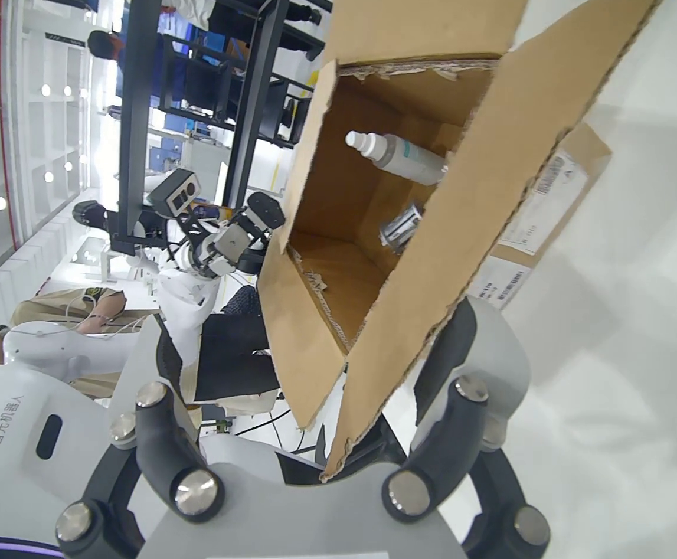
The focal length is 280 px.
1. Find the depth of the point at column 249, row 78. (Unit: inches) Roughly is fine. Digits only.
37
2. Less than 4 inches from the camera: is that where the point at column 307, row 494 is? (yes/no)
Yes
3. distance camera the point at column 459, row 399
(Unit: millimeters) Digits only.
73
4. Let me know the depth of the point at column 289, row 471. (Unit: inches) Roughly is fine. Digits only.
23
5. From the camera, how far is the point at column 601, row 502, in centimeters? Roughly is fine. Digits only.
22
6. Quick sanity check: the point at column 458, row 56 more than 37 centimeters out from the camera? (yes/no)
No
